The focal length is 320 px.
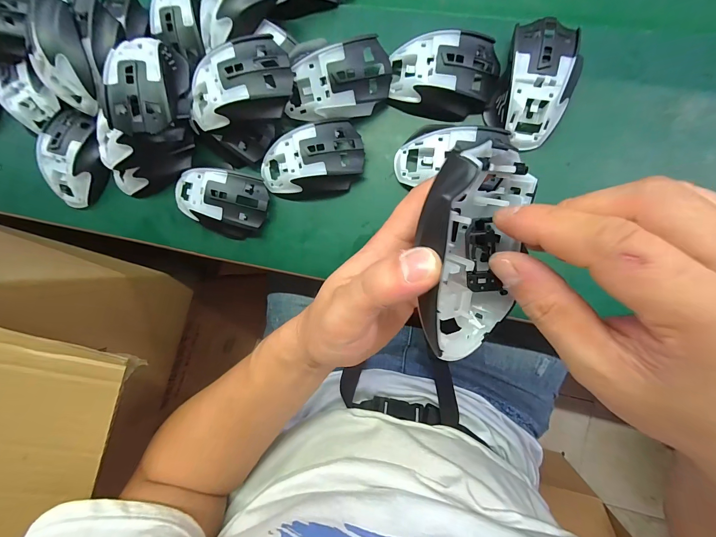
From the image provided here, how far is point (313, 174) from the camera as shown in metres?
0.33

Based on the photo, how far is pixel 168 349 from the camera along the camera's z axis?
1.833 feet

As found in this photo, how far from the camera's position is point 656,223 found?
0.12 meters

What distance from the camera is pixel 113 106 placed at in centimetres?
30.1

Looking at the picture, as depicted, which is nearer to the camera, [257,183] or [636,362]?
[636,362]

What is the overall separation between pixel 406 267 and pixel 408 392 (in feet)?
0.90

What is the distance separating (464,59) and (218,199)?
0.925 feet

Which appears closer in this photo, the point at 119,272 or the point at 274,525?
the point at 274,525

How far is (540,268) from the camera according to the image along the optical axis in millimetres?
148

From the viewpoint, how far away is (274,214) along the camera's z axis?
1.203 ft

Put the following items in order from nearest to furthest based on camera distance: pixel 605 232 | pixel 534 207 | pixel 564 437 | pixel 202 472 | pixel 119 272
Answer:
pixel 605 232 → pixel 534 207 → pixel 202 472 → pixel 119 272 → pixel 564 437

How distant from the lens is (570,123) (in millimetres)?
313

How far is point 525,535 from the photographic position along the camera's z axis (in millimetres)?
232

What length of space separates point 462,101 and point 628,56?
15.8 centimetres

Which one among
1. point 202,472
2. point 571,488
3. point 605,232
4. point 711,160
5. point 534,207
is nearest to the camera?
point 605,232

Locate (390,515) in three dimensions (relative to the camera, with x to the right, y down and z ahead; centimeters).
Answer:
(2.5, 19.2, 24.6)

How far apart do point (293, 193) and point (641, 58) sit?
14.36 inches

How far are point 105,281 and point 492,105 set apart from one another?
511mm

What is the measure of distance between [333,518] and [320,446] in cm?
8.5

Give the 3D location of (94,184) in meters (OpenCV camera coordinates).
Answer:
(-0.321, -0.102, 0.385)

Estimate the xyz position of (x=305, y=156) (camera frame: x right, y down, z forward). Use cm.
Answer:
(-5.4, -11.5, 32.4)

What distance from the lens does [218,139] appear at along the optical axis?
339mm

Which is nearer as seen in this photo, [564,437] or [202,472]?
[202,472]
